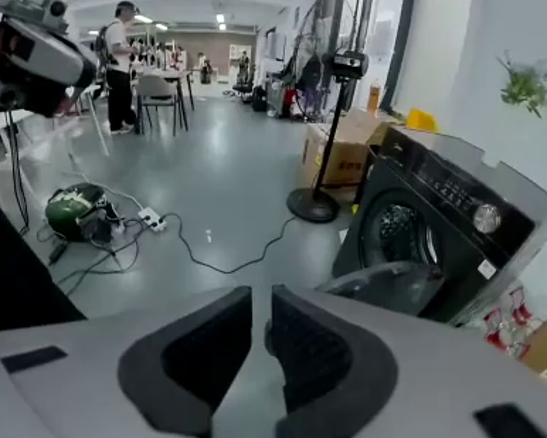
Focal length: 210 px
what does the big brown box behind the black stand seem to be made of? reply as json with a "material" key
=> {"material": "cardboard"}
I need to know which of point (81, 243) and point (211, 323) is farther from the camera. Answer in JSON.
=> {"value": "point (81, 243)"}
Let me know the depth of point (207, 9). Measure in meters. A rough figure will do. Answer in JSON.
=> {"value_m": 3.4}
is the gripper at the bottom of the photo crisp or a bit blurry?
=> it looks a bit blurry and out of focus.
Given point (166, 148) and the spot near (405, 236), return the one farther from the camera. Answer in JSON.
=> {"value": "point (166, 148)"}
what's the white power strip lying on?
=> it's lying on the grey floor.
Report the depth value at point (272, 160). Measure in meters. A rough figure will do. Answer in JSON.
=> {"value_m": 2.2}
